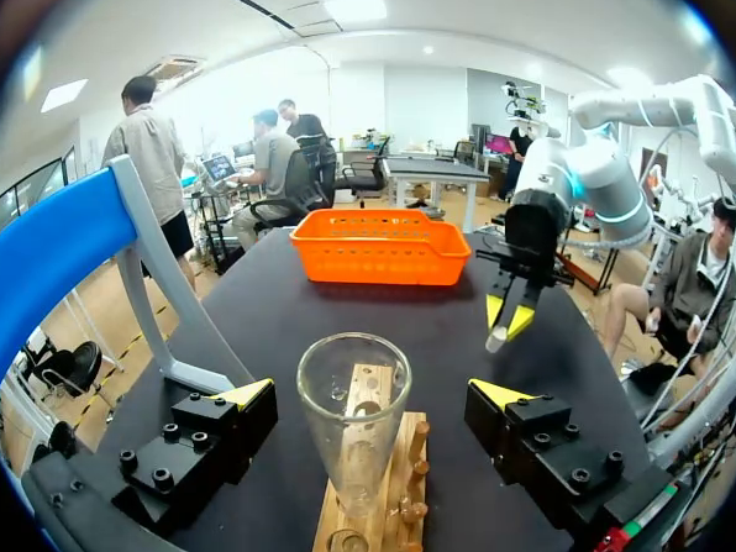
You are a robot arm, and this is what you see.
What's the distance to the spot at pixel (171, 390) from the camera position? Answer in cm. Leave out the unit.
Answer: 24.6
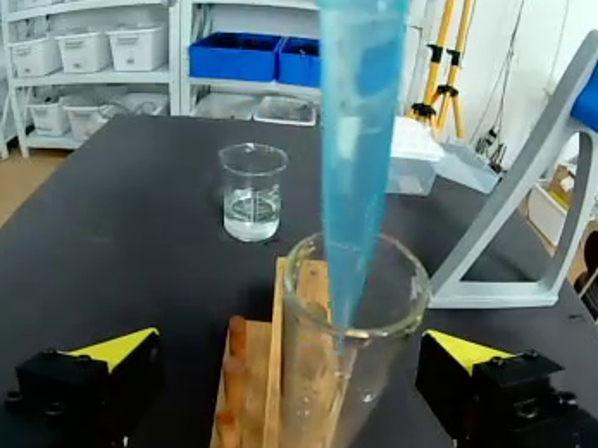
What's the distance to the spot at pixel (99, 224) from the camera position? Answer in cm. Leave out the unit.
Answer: 35.8
